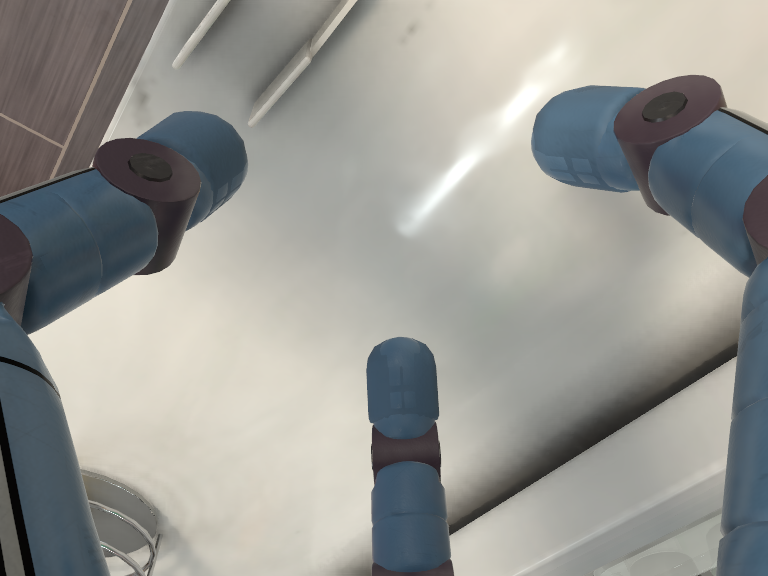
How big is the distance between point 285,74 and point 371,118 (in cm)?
4.6

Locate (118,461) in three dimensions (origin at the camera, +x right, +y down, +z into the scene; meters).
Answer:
(-0.195, 0.128, 0.454)

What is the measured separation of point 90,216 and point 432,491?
0.315 ft

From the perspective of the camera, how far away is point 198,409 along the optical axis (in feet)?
1.364

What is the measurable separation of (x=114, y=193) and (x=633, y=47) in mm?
242

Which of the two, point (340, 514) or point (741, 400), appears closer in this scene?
point (741, 400)

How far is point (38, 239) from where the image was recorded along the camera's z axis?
0.077 metres

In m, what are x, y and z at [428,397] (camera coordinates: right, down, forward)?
(0.011, 0.027, 0.152)

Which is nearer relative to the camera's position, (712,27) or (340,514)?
(712,27)

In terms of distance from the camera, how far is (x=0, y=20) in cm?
112.2

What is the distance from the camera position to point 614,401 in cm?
41.7

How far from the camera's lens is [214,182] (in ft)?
0.356

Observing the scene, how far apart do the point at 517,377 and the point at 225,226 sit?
0.207 m

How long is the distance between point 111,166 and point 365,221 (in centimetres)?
22.7

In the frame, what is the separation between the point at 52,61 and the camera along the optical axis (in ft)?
3.845

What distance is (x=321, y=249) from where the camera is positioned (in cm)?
32.9

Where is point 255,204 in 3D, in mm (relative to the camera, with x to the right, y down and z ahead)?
(-65, -42, 310)

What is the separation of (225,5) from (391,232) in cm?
13.6

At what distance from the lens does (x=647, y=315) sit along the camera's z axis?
1.196 ft

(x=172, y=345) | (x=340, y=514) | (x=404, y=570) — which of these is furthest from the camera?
(x=340, y=514)

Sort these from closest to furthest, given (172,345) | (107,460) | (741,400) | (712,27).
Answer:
(741,400)
(712,27)
(172,345)
(107,460)

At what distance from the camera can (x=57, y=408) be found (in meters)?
0.066
